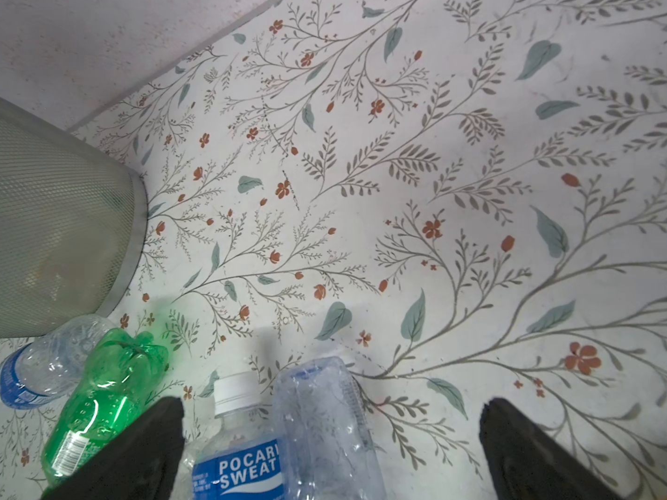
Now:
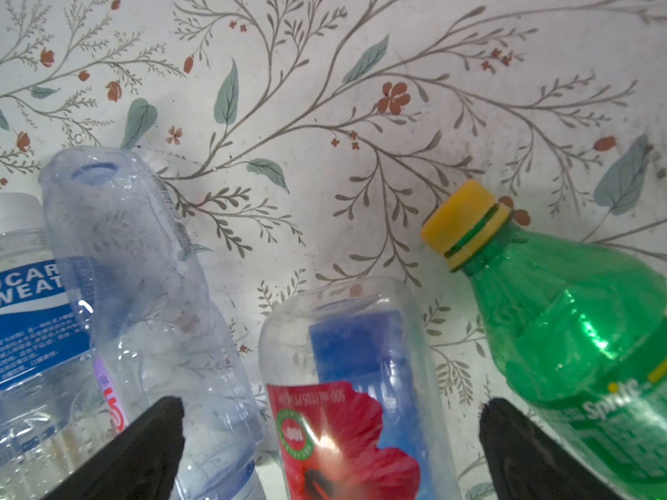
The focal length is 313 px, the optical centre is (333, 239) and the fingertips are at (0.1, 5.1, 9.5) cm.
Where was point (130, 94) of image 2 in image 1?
[332, 297]
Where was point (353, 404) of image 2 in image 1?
out of view
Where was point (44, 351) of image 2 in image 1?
out of view
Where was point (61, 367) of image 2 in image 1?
out of view
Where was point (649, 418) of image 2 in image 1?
out of view
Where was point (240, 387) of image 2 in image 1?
out of view
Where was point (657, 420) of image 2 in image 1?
out of view
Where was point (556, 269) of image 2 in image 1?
out of view
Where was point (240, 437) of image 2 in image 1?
out of view
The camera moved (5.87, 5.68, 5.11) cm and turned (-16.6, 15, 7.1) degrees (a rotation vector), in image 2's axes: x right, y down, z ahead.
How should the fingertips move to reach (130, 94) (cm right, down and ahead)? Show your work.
In image 1: (332, 297)
Lens distortion: small
Without the rotation = (332, 297) rotated by (16.6, -15, -7.1) degrees = (250, 211)
Disparity in x = 250 - 130 = 120 px
Pixels from centre = 250 - 333 = -83 px
Depth = (focal length · move right - pixels from centre · move ahead) / disparity = (313 · 5.87 - (-83) · 5.11) / 120 = (1837.31 - (-424.13)) / 120 = 2261.44 / 120 = 18.8 cm
Right of the camera ≈ -12.2 cm
Down from the camera ≈ -8.1 cm
Offset = (right, down, depth) - fingertips = (-12.2, -8.1, 18.8) - (0.1, 5.1, 9.5) = (-12.3, -13.2, 9.3) cm
Between the fingers? no
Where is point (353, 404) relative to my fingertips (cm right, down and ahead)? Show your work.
In image 1: out of view, so can't triangulate
Estimated depth ≈ 10.2 cm
Right of the camera ≈ 0.6 cm
Down from the camera ≈ 5.0 cm
Offset = (right, down, depth) - fingertips = (0.6, 5.0, 10.2) - (0.1, 5.1, 9.5) = (0.5, -0.1, 0.7) cm
Between the fingers? maybe
